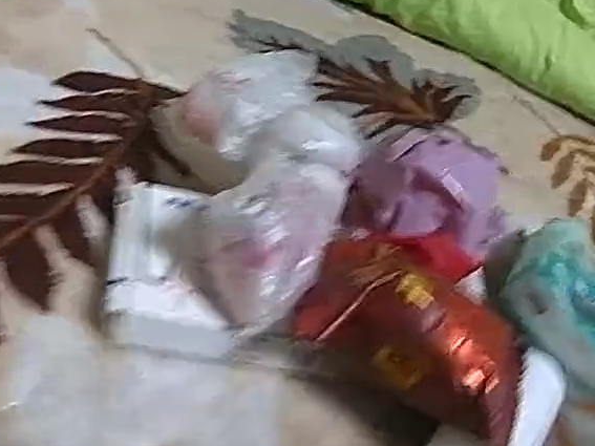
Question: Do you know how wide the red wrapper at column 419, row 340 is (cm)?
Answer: 3.2 cm

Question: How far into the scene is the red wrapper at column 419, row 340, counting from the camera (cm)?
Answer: 15.9 cm

